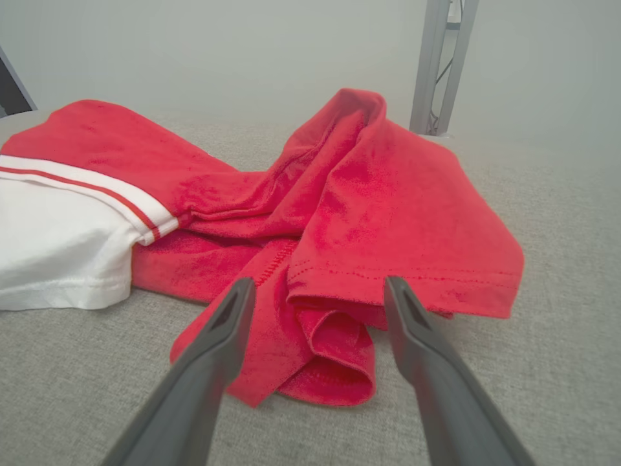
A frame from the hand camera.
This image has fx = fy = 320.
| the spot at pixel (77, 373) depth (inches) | 6 |
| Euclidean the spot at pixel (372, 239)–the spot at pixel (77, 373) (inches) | 6 |
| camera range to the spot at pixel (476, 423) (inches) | 2 |
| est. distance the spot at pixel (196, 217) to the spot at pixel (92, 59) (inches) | 31 |
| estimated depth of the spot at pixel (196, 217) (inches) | 7 |
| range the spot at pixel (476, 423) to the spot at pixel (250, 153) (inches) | 12 |
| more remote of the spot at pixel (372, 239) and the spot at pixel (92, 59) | spot at pixel (92, 59) |
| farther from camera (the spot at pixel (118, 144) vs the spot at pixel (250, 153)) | spot at pixel (250, 153) |
